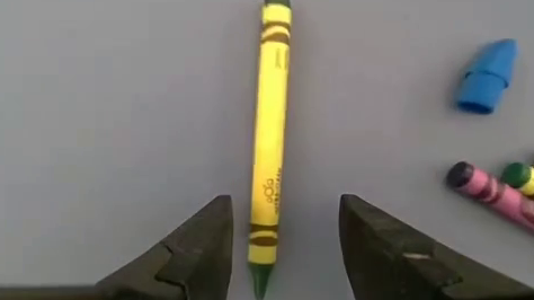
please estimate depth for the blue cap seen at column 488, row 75 About 11.0 cm.
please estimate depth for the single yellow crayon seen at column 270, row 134 About 10.9 cm.
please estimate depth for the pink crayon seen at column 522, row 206 About 11.1 cm.
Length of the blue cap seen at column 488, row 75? About 2.4 cm.
